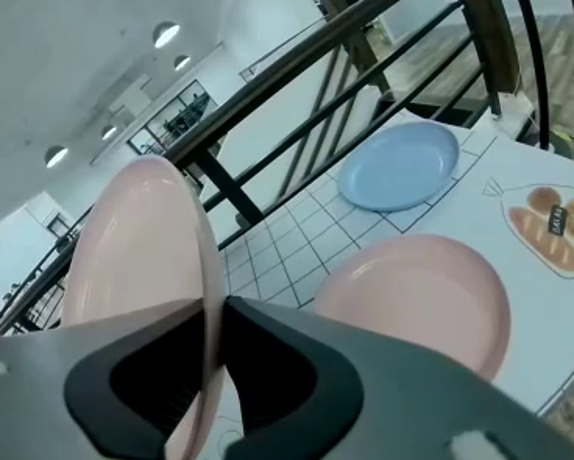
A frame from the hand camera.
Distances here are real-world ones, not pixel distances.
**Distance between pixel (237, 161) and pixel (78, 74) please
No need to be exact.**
~391 centimeters

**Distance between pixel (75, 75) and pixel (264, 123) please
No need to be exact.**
~398 centimeters

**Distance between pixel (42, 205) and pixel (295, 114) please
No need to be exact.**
~621 centimeters

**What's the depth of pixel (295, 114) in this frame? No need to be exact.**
~210 centimeters

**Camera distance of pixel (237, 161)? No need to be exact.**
~216 centimeters

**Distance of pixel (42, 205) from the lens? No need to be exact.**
~376 centimeters

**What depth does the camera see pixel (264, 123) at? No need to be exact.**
~206 centimeters

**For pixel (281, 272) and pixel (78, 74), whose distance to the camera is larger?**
Pixel (78, 74)

